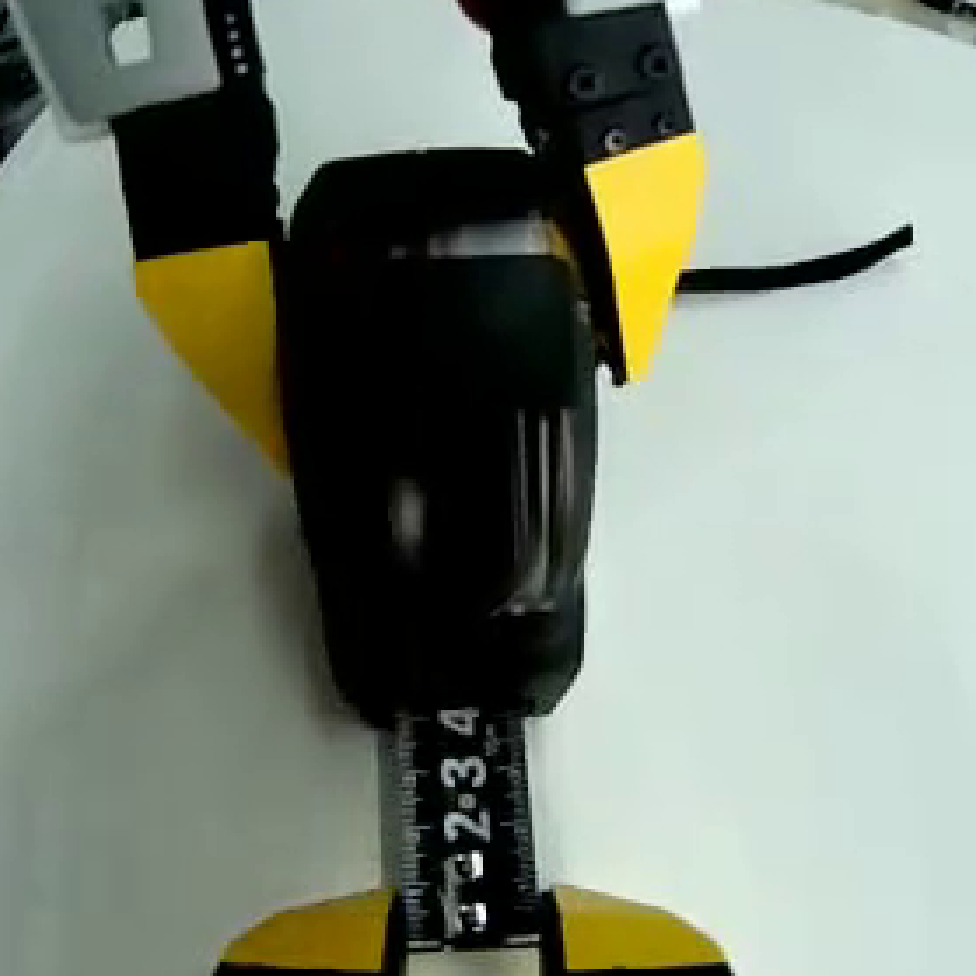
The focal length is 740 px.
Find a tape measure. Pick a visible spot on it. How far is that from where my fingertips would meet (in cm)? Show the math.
Where the fingertips would meet: at (506, 882), depth ≈ 12.5 cm
Tape measure: at (460, 809), depth ≈ 12.1 cm
Ahead = object depth - fingertip depth = 12.1 - 12.5 = -0.4 cm
Right of the fingertips ≈ -0.8 cm
Down from the fingertips ≈ -1.6 cm
Straight-line distance = sqrt(ahead^2 + right^2 + down^2) = sqrt((-0.4)^2 + (-0.8)^2 + (-1.6)^2) = 1.8 cm
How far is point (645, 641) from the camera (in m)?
0.157
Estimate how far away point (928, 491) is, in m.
0.178
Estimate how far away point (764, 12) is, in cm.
37.1
